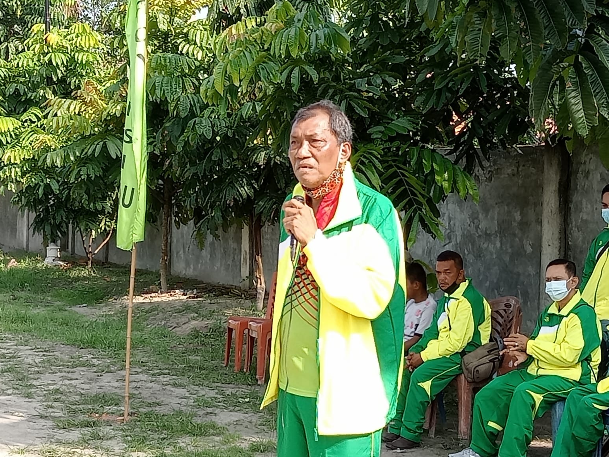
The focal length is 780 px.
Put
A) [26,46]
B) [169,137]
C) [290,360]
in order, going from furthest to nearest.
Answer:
1. [26,46]
2. [169,137]
3. [290,360]

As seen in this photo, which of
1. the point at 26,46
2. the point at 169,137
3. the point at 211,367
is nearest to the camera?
the point at 211,367

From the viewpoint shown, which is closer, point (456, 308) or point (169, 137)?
point (456, 308)

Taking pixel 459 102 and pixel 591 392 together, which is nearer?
pixel 591 392

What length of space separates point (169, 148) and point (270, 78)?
461 cm

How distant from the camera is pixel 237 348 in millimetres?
7274

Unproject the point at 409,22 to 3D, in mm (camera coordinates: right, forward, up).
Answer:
(812, 6028, 1599)

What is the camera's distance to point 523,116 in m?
5.85

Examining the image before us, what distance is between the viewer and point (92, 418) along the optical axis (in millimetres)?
5801

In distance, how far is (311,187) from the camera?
254 centimetres

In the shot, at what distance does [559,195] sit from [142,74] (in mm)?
3736

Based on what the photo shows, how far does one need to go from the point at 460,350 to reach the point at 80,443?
2.61m

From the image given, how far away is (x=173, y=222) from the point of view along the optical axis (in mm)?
14498

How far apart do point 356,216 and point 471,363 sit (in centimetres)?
291

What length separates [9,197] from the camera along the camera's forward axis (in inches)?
906

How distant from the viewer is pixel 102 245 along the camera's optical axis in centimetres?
1594

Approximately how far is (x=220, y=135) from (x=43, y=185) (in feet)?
20.1

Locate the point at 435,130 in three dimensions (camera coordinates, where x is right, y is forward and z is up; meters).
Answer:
(1.02, 6.04, 0.76)

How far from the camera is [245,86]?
5.53 meters

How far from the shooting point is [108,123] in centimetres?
1024

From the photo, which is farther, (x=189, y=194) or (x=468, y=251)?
(x=189, y=194)

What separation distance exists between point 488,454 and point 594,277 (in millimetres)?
1393

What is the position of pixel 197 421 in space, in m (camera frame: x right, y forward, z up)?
(-0.79, 5.73, -1.43)
